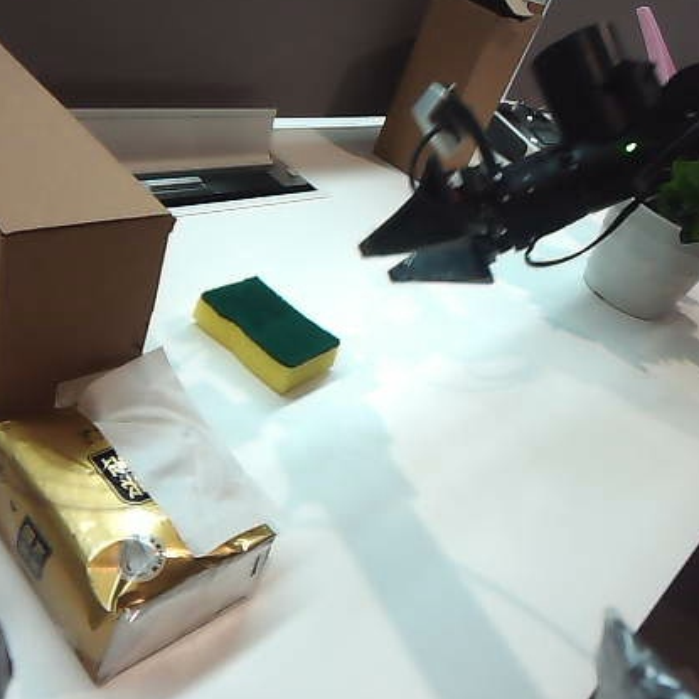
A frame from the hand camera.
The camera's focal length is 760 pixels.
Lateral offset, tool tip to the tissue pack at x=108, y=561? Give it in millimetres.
From here, 120mm to the left.

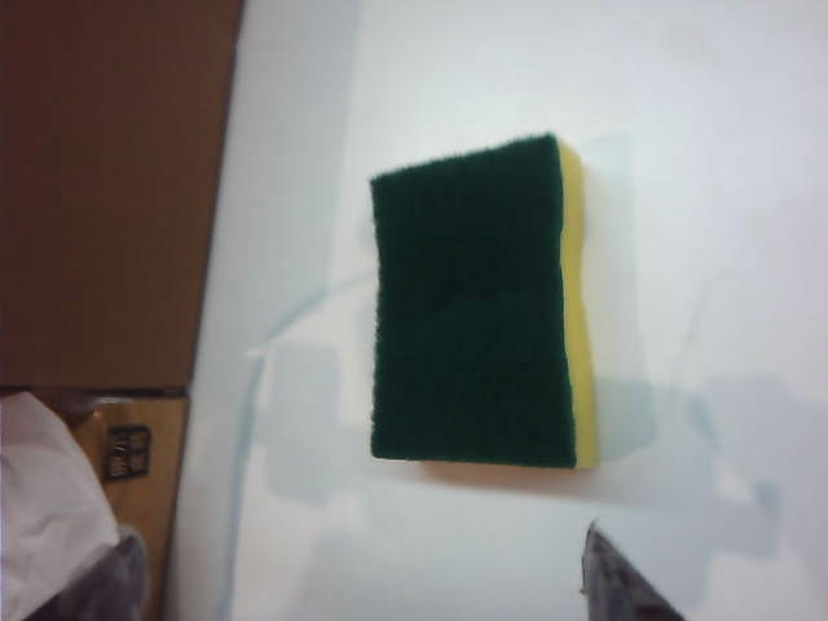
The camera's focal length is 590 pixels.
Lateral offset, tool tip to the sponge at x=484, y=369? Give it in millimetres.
From here, 27mm to the right.

